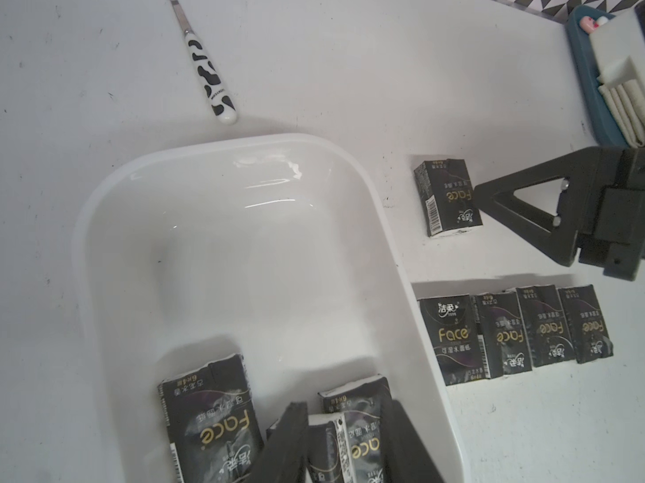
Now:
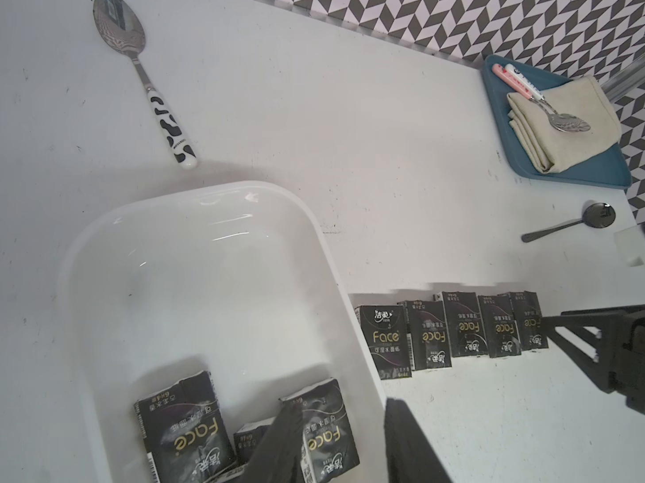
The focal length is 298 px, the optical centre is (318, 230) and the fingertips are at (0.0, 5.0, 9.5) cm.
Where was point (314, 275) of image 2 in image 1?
[366, 254]
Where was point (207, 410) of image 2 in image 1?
[238, 400]
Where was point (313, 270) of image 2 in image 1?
[365, 248]
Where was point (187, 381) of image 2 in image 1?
[217, 364]
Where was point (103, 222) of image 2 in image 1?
[129, 171]
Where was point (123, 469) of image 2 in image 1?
[143, 459]
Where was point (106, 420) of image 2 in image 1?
[127, 400]
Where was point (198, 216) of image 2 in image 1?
[236, 175]
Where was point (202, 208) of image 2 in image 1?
[241, 167]
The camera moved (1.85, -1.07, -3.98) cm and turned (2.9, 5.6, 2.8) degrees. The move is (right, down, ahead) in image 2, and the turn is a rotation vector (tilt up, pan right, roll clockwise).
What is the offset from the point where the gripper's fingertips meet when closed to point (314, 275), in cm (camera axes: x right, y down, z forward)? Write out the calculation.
In image 1: (366, 254)
Lens distortion: small
Corrected for the turn = (366, 254) rotated by (-2.9, -5.6, -2.8) degrees = (338, 267)
Disparity in x = 338 - 314 = 24 px
Pixels from centre = 338 - 318 = 20 px
Depth = (focal length * move right - pixels from centre * move ahead) / disparity = (298 * 1.85 - 20 * (-3.98)) / 24 = (551.3 - (-79.6)) / 24 = 630.9 / 24 = 26.3 cm
Right of the camera ≈ -0.3 cm
Down from the camera ≈ 3.7 cm
Offset = (right, down, depth) - fingertips = (-0.3, 3.7, 26.3) - (0.0, 5.0, 9.5) = (-0.3, -1.3, 16.8) cm
Would closing now pinch that exact spot? no
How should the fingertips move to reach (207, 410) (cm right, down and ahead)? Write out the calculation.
In image 1: (238, 400)
Lens distortion: small, but non-square pixels can throw off triangulation
Estimated depth ≈ 21.8 cm
Right of the camera ≈ -8.2 cm
Down from the camera ≈ 12.3 cm
Offset = (right, down, depth) - fingertips = (-8.2, 12.3, 21.8) - (0.0, 5.0, 9.5) = (-8.2, 7.3, 12.3) cm
Would closing now pinch that exact spot? no
